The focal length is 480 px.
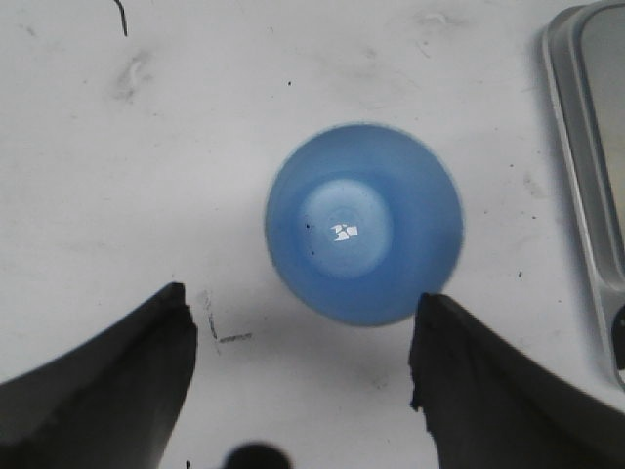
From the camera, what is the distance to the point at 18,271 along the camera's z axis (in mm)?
252

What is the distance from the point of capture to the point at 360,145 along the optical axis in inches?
8.34

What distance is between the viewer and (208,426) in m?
0.248

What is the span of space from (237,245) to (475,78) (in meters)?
0.162

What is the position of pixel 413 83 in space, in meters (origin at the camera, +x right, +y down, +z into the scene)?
(0.056, -0.072, 0.270)

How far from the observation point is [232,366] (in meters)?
0.251

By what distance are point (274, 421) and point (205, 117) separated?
0.166m

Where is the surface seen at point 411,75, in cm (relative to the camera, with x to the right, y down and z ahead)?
(5.5, -7.7, 27.0)

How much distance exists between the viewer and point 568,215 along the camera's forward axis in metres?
0.265

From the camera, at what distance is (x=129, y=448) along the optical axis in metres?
0.084

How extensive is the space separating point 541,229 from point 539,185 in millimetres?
24

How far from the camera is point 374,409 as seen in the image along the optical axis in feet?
0.827

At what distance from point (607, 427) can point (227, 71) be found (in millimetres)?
244

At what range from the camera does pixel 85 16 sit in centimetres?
26.7

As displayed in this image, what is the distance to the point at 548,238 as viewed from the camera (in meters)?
0.264

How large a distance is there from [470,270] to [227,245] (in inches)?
5.21

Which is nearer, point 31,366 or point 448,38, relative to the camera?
point 31,366

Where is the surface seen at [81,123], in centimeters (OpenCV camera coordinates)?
(-12.5, -4.8, 26.1)

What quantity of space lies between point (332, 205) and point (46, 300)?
0.516 ft
